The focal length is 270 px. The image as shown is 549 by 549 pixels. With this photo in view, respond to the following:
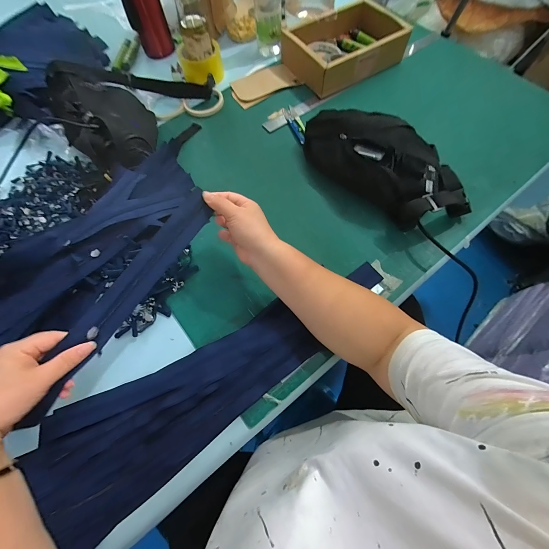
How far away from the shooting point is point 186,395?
0.37m

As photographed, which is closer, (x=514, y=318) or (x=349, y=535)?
(x=349, y=535)

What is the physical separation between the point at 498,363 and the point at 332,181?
824mm

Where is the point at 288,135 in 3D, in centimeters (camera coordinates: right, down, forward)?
(2.9, -28.7, 55.8)

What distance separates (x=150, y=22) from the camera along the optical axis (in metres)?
0.63

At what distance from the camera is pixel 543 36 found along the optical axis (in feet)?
3.38

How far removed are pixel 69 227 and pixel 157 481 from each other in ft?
1.27

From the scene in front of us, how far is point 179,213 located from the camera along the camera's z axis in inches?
14.27

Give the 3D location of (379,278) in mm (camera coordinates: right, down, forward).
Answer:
(172, 7, 441)

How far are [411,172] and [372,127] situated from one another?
108mm

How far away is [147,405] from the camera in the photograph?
14.45 inches

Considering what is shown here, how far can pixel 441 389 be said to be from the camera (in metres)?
0.26

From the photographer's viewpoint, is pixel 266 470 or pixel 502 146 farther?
pixel 502 146

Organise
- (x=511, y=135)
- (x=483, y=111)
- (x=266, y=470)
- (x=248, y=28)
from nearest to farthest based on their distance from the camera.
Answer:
(x=266, y=470) → (x=511, y=135) → (x=483, y=111) → (x=248, y=28)

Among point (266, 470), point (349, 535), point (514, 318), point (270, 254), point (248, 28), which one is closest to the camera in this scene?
point (349, 535)

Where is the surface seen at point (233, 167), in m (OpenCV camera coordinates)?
(-0.083, -0.216, 0.545)

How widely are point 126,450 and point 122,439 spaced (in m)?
0.01

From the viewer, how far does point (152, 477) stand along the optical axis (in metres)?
0.34

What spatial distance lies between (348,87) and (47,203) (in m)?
0.69

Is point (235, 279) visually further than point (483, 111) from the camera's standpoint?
No

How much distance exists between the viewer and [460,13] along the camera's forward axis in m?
1.07

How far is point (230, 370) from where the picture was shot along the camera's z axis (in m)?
0.38

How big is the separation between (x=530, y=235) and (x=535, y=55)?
2.378 ft
